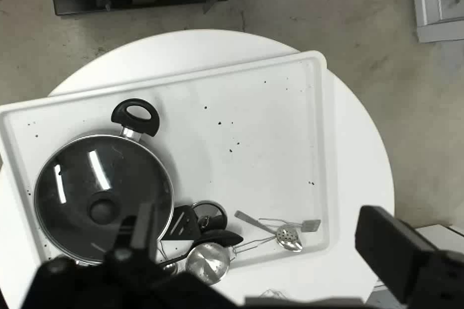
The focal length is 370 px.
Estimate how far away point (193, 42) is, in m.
0.69
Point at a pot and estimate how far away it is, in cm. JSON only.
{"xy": [103, 176], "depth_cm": 69.4}
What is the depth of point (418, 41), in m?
1.47
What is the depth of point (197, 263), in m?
0.71
